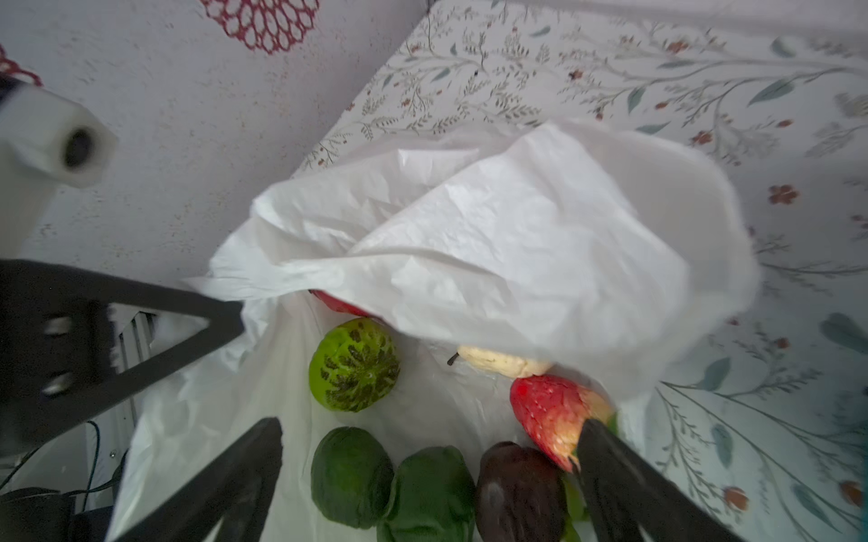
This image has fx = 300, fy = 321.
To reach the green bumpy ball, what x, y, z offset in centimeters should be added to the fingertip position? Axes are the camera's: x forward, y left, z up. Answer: (14.7, 6.0, -2.5)
